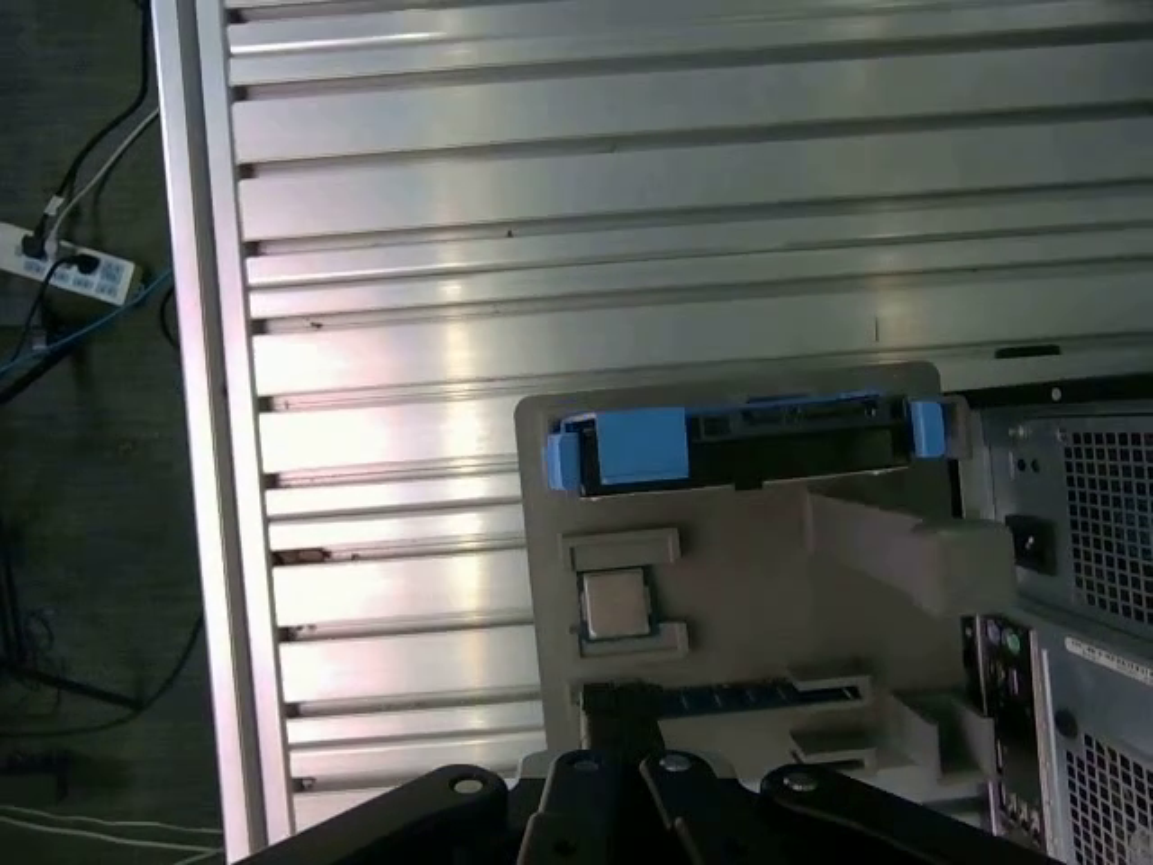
**Question:** How wide is the small square silver processor chip located at 615,599, for grasping purposes, in inches? Number only.
**Answer:** 1.3

